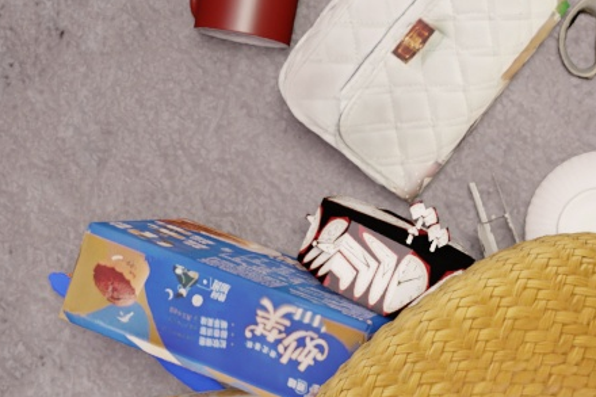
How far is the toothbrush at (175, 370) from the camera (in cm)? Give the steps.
Edge pixels: (49, 275), (212, 391)
Physical size across the view ~ 15.2 cm
Size in pixels = sqrt((212 - 49)**2 + (391 - 275)**2) = 200 px
Focal length ~ 1240 px
Depth = focal length * physical size / size in pixels = 1240 * 15.2 / 200 = 94.2 cm
